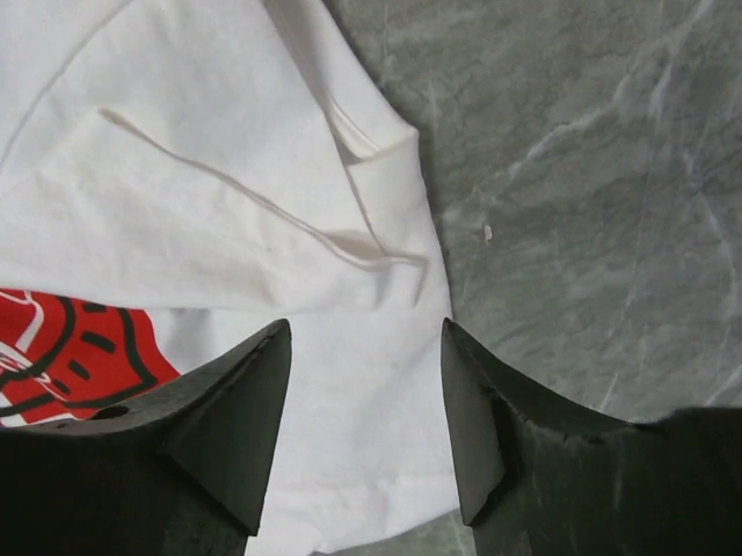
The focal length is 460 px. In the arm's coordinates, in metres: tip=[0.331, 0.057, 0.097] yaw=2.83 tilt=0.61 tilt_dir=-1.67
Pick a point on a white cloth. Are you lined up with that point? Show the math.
White cloth: pixel (210, 170)
Where the gripper would land if lowered vertically: (396, 266)
Gap right in the picture ≈ -0.094 m
Gap up in the picture ≈ 0.046 m
Picture right, in the arm's axes = (cos(yaw), sin(yaw)) = (cos(2.83), sin(2.83)) = (-0.952, 0.307)
Picture up, in the arm's axes = (-sin(yaw), cos(yaw)) = (-0.307, -0.952)
Move = gap right × picture right + gap up × picture up = -0.094 × (-0.952, 0.307) + 0.046 × (-0.307, -0.952) = (0.075, -0.073) m
Target = tip + move = (0.331, 0.057) + (0.075, -0.073) = (0.406, -0.016) m
Distance to move = √(0.075² + (-0.073)²) = 0.105 m
Lined up (within 0.02 m)? 0.105 ≥ 0.02, so no
